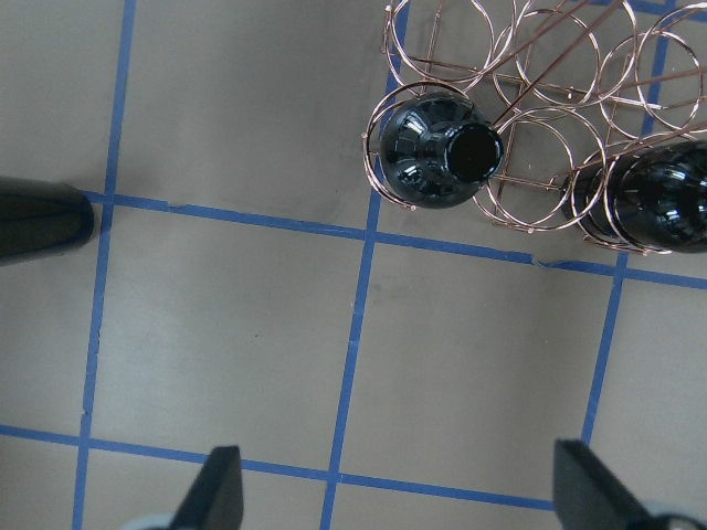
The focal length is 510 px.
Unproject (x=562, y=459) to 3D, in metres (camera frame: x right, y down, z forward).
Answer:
(0.056, 0.053, 0.139)

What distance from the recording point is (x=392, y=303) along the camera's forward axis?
1.593 ft

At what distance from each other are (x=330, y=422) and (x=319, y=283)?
13.6 cm

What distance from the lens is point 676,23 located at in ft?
1.477

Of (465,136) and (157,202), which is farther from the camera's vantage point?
(157,202)

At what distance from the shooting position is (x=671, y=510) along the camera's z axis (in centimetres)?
50.6

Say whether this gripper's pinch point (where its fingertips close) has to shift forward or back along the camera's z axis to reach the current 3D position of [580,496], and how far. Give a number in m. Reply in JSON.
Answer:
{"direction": "back", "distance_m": 0.032}

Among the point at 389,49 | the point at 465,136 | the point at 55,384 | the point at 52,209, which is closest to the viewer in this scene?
the point at 465,136

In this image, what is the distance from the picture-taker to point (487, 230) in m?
0.478

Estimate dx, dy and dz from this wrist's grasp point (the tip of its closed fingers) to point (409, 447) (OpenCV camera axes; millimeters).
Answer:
(40, 120, 339)

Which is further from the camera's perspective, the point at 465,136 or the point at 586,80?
the point at 586,80

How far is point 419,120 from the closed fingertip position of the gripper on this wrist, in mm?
199

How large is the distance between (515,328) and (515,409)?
7.9 centimetres

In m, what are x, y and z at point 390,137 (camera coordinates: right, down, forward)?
(0.021, -0.077, 0.310)

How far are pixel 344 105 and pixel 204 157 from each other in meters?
0.136

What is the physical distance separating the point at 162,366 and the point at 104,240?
0.429 feet

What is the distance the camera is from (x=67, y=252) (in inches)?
18.04

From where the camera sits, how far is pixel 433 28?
459mm

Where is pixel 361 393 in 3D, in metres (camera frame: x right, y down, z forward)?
(0.006, 0.124, 0.494)

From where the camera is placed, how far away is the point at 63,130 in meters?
0.470

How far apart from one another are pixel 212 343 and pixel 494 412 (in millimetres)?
278

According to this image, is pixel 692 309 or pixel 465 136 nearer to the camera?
pixel 465 136

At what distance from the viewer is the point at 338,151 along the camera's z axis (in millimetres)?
471

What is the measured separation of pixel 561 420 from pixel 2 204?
0.504 m

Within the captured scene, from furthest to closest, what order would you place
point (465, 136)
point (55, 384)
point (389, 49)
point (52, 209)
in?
point (55, 384) > point (389, 49) > point (52, 209) > point (465, 136)

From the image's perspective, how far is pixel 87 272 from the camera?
1.585ft

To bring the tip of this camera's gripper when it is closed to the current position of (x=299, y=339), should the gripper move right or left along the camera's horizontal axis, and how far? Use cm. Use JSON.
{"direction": "left", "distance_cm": 6.5}
